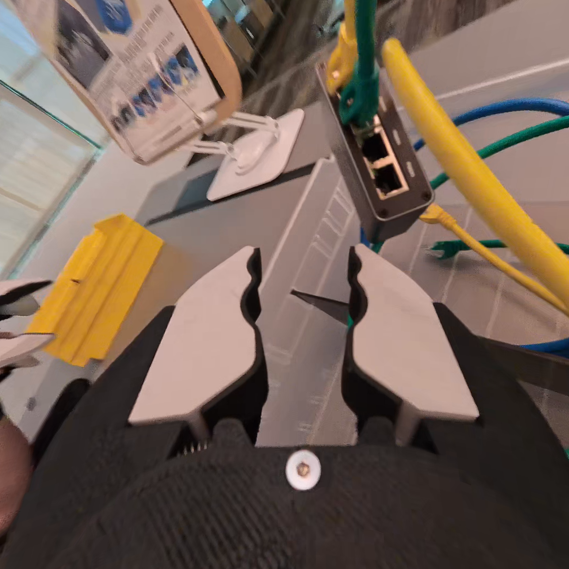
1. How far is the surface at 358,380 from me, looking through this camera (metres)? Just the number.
0.071
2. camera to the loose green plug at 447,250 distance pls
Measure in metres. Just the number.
0.227
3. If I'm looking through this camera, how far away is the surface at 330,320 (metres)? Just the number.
0.257
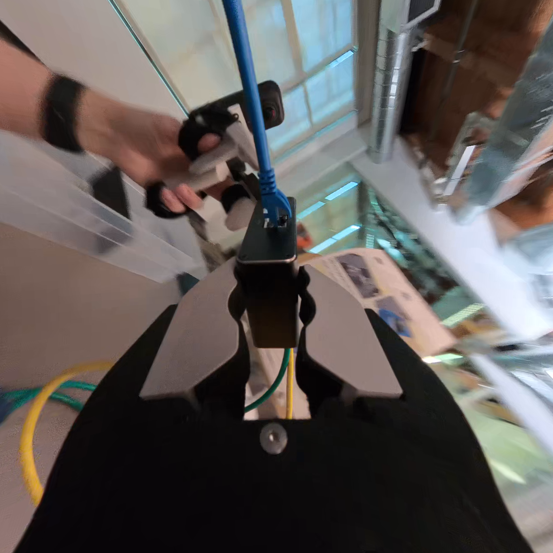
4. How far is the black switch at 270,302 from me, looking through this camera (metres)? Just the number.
0.119
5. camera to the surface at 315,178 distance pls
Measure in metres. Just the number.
3.375
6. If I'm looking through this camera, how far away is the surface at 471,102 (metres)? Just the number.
2.489
